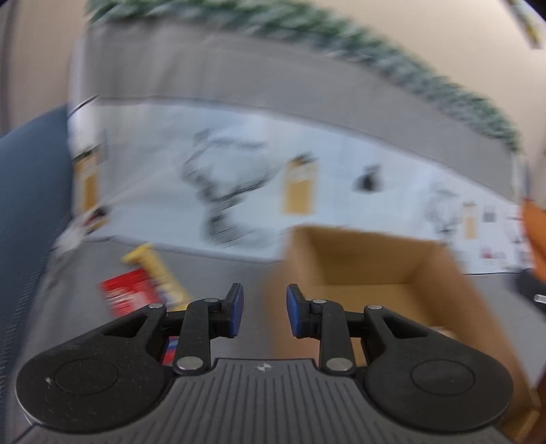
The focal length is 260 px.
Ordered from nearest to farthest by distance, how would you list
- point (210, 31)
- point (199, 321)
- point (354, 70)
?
point (199, 321), point (210, 31), point (354, 70)

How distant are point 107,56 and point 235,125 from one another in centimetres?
30.1

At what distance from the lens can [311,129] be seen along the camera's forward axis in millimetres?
494

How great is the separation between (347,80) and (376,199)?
284mm

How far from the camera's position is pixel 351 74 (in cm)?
46.5

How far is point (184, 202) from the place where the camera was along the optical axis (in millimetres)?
452

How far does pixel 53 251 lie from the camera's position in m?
0.27

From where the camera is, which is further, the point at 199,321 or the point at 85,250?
the point at 85,250

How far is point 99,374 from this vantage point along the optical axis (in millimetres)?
46

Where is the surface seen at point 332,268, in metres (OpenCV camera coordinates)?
(0.094, 0.057, 0.346)

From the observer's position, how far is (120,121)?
1.294 feet

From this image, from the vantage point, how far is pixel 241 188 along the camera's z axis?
488 millimetres

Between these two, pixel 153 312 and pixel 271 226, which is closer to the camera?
pixel 153 312

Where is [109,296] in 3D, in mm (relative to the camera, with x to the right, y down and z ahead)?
(-196, 86, 267)

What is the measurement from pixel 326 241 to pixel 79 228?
38.7cm

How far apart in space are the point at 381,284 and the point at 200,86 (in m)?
0.48

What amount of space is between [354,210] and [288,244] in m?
0.33

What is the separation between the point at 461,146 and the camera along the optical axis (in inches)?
23.89

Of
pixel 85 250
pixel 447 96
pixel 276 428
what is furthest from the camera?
pixel 447 96

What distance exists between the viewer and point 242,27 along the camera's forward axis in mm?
371

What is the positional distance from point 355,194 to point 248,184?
9.63 inches

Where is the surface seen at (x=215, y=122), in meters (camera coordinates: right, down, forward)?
(-0.096, -0.202, 0.450)

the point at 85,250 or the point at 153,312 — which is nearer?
the point at 153,312
